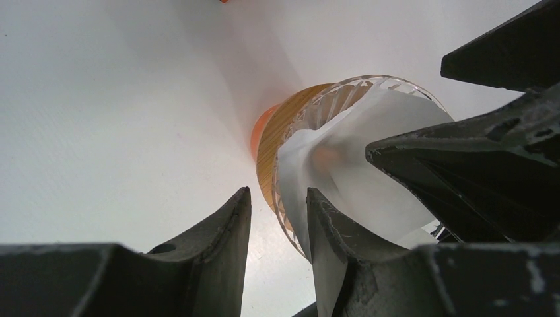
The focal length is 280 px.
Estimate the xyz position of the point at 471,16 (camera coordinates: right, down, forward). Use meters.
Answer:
(0.230, -0.173, 0.339)

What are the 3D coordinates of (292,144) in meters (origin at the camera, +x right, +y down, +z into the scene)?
(0.005, -0.007, 0.124)

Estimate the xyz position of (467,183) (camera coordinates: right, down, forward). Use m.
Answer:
(0.072, 0.009, 0.109)

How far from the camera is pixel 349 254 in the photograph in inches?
2.52

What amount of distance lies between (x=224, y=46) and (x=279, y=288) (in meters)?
0.286

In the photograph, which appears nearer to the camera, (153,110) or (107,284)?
(107,284)

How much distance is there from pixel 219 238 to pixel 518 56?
17.4 centimetres

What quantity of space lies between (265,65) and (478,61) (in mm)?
198

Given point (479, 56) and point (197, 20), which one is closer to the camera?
point (479, 56)

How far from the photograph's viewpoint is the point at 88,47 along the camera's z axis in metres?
0.272

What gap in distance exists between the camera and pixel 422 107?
0.127 meters

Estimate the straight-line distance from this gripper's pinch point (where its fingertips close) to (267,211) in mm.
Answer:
185

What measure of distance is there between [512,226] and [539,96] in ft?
0.153

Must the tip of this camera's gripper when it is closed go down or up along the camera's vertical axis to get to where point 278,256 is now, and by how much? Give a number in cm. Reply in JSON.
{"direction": "down", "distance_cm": 9.9}

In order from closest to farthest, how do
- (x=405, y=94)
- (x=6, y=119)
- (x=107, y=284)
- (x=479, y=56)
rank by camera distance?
(x=107, y=284), (x=405, y=94), (x=479, y=56), (x=6, y=119)

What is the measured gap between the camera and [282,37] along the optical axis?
0.995 ft

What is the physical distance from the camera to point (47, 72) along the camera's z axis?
10.60 inches

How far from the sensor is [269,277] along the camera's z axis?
0.341m

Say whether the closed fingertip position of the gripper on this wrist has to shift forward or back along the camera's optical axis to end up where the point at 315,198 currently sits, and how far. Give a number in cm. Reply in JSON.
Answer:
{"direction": "back", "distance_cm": 2.6}

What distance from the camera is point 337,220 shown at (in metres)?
0.098

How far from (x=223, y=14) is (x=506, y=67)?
0.813 ft

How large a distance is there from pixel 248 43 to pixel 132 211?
8.54 inches

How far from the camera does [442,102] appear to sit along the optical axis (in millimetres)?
349

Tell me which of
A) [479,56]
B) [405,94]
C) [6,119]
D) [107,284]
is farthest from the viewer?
[6,119]

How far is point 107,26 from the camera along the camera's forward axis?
0.895ft

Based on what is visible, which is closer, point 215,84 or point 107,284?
point 107,284

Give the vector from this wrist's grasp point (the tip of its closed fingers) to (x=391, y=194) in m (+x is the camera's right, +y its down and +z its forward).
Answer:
(0.059, 0.001, -0.002)
